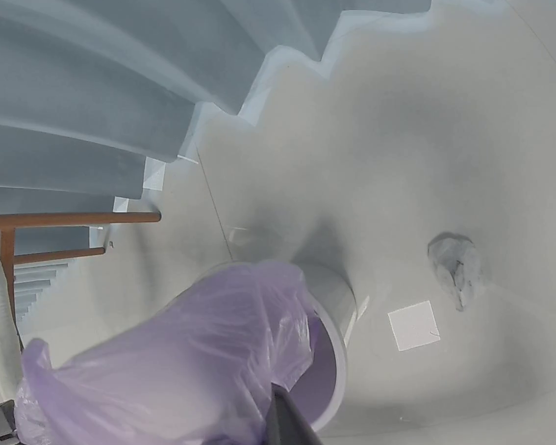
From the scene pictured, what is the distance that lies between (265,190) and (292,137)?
117mm

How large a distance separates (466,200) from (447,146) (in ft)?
0.316

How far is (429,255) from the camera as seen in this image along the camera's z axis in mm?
390

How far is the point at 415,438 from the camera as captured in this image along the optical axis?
0.361m

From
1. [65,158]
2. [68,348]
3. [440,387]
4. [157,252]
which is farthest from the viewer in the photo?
[68,348]

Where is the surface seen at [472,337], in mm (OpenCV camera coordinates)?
(342, 184, 347)

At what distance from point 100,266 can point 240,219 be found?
64.0cm

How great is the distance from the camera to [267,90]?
0.521 meters

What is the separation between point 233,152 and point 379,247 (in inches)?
14.26

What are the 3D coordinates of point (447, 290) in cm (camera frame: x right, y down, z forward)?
(25.1, 9.1, 32.5)

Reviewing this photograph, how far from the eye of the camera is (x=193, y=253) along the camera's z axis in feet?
1.972

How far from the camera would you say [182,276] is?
24.36 inches

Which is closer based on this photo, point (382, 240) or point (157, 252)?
point (382, 240)

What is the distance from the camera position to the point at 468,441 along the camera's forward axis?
1.028 feet

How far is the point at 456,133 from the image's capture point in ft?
1.246

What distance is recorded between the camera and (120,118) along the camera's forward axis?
0.424 metres

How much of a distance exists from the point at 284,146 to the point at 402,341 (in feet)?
1.410

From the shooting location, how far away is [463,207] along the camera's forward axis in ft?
1.230

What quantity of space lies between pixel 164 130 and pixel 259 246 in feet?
1.084

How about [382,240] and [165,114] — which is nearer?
[382,240]

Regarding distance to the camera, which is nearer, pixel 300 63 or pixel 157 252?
pixel 300 63

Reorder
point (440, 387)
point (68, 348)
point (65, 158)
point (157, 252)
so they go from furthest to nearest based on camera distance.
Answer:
point (68, 348)
point (157, 252)
point (65, 158)
point (440, 387)

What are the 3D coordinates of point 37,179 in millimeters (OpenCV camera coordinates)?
(-485, -107, 393)
